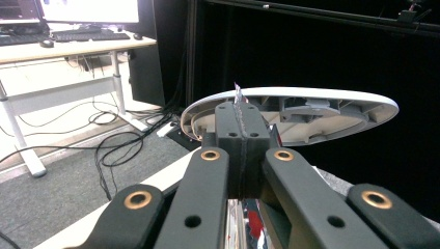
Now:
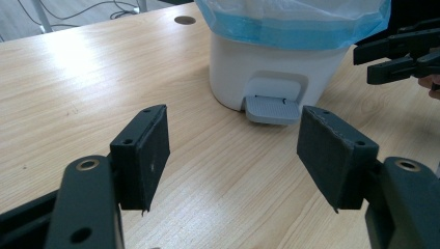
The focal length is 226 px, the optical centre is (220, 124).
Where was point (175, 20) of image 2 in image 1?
hidden
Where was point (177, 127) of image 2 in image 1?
out of view
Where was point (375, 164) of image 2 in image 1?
on the gripper
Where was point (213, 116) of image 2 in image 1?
out of view
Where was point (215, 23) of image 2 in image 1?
out of view
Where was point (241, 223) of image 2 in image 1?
out of view
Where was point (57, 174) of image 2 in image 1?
out of view
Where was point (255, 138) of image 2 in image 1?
out of view
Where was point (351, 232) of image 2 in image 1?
out of view
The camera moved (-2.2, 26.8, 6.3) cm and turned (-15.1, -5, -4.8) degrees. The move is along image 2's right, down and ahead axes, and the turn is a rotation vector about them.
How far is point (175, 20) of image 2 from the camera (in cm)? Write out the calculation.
In image 1: hidden, so can't triangulate
Estimated depth ≈ 51.0 cm
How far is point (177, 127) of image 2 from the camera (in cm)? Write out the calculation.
In image 1: out of view, so can't triangulate
Estimated depth ≈ 28.5 cm
